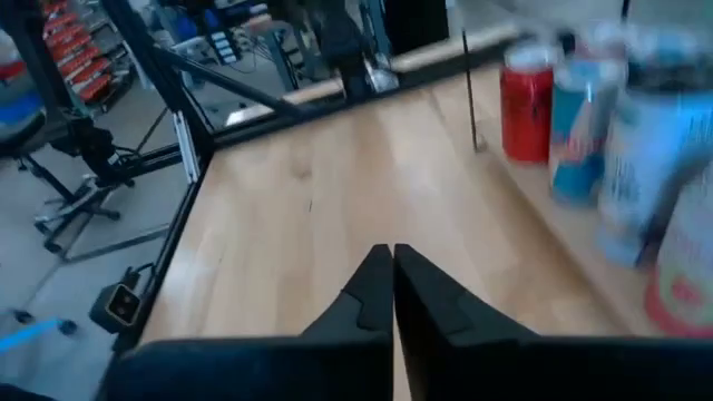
What's the depth of the surface at [40, 266] in this frame?
Answer: 2.276 m.
I need to know: is the surface at [146, 198] over 1 m from the camera?
Answer: Yes.
How far into the scene is the surface at [341, 135], counting from the camera?
Answer: 0.692 m.
How far back from the lens is the surface at [617, 192]?
Answer: 0.270 m.
